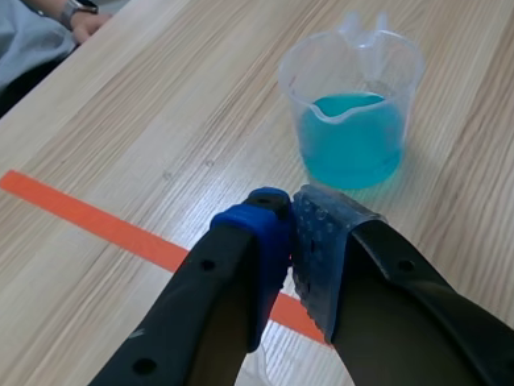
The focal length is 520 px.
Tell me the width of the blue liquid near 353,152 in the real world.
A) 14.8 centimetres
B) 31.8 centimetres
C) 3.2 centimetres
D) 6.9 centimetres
D
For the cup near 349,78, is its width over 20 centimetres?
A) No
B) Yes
A
